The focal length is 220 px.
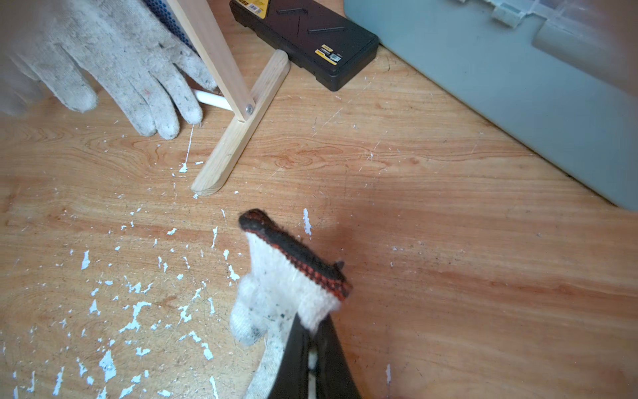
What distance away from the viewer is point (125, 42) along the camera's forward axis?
25.1 centimetres

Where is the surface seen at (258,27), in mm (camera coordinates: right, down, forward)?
(-84, -241, 345)

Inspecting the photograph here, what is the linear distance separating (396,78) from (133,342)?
40.7 cm

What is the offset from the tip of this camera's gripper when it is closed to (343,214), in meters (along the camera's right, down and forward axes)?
(0.032, -0.031, 0.142)

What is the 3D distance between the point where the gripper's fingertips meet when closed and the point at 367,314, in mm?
126

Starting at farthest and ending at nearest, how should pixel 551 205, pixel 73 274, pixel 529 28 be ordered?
pixel 73 274 > pixel 551 205 > pixel 529 28

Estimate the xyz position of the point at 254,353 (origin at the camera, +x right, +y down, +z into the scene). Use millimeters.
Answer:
(-51, 132, 198)

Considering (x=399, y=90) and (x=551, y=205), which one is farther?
(x=399, y=90)

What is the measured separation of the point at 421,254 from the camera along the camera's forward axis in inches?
8.37

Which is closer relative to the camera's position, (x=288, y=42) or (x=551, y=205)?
(x=551, y=205)

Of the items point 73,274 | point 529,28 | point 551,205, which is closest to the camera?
point 529,28

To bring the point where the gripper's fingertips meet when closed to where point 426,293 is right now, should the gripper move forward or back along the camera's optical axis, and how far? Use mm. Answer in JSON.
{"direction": "forward", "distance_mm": 105}

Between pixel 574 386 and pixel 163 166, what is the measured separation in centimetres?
44.0

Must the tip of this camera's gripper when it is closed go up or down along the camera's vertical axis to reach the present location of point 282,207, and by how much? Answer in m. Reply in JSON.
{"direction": "up", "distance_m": 0.037}

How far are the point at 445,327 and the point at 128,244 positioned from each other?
333 mm

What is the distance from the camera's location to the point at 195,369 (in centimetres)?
20.0

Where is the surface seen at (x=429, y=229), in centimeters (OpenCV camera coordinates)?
(11.6, 3.2, 22.0)

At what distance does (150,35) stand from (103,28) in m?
0.042

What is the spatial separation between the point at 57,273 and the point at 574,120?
0.521 meters

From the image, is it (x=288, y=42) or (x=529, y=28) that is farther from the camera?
(x=288, y=42)

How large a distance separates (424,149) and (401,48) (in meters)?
0.127

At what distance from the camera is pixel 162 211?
26.5cm

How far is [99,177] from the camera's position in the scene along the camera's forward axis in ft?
0.966

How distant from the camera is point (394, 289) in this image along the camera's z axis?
0.205m

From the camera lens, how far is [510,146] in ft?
0.791

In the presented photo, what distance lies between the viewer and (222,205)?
258 millimetres

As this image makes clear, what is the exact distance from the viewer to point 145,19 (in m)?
0.249
